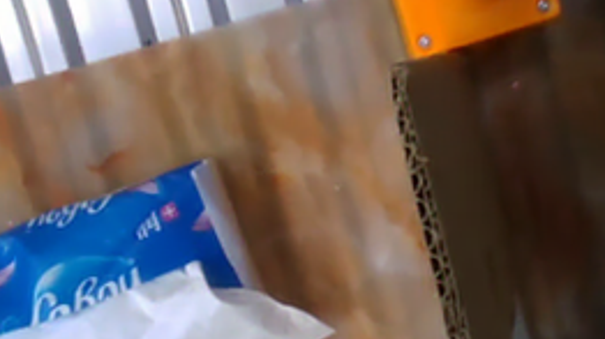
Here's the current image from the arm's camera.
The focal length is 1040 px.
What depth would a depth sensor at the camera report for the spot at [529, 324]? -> 56.2 centimetres.
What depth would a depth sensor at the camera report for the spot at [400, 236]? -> 56.3 centimetres.
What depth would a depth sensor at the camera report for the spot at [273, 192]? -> 56.2 centimetres.
